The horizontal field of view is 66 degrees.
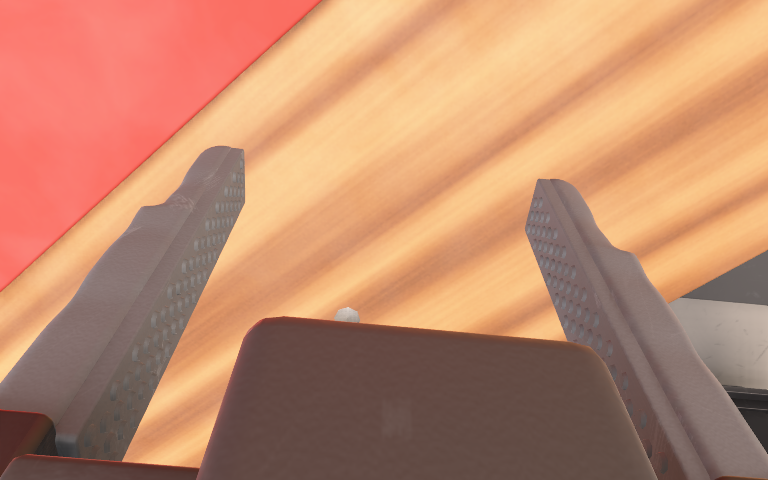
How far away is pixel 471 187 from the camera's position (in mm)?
295

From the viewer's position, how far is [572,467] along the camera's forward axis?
1.56 inches

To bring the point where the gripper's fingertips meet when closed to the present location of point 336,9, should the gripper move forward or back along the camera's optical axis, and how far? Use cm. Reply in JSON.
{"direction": "forward", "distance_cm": 8.5}

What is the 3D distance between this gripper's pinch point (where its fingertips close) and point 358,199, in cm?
13.2

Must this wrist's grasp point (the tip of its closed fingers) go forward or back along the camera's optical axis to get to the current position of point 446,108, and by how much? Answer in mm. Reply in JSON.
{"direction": "forward", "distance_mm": 106}

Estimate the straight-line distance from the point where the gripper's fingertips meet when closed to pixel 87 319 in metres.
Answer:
0.09

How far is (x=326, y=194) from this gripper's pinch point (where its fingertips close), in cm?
13.3

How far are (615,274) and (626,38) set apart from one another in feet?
0.57

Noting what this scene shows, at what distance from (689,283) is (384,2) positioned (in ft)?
0.72

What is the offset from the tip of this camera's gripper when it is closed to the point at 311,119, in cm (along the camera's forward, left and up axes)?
(11.0, 3.5, 4.2)

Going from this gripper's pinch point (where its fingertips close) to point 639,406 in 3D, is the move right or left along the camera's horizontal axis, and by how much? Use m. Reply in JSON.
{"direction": "right", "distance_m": 0.040}

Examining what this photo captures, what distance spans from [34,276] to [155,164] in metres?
0.10

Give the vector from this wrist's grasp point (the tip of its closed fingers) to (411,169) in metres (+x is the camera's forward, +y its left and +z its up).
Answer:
(0.122, -0.012, 0.020)

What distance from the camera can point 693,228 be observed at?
0.30 metres

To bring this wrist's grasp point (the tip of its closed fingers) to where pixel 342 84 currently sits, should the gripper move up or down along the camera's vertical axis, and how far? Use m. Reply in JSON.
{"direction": "up", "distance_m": 0.056}

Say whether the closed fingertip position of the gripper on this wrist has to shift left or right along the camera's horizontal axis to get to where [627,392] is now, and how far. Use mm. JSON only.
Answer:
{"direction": "right", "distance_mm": 40}

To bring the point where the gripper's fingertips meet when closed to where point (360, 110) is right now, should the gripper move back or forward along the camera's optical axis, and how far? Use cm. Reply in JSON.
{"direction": "forward", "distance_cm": 10.7}

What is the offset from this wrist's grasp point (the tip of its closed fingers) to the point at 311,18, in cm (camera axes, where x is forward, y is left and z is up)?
(8.7, 3.3, 8.1)

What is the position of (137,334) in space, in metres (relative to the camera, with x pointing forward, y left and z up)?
(0.095, 0.039, -0.015)

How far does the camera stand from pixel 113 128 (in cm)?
27.4
